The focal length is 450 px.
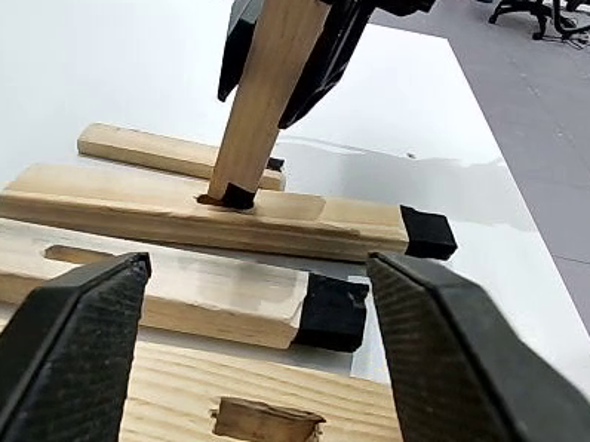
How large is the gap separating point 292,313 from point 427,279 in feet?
0.398

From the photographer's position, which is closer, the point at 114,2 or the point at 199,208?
the point at 199,208

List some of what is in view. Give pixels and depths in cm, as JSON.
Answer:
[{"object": "crossbar", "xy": [267, 73], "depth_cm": 19.8}]

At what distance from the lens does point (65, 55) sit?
380mm

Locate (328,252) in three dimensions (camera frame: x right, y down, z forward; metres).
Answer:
(0.018, 0.018, 0.251)

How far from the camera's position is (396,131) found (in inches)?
15.61

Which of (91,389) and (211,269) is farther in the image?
(211,269)

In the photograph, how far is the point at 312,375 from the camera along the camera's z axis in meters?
0.170

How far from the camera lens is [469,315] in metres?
0.070

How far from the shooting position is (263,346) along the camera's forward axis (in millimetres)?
201

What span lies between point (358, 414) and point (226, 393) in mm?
48

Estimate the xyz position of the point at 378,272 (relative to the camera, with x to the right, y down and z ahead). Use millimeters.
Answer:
(17, 11, 96)

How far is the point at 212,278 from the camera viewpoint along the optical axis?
20.2 centimetres

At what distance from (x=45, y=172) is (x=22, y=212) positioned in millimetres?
25

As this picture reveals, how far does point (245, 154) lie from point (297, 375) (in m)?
0.110

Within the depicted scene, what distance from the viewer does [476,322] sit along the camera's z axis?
0.225 feet

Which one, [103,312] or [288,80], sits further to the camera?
[288,80]

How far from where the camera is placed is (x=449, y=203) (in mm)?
327
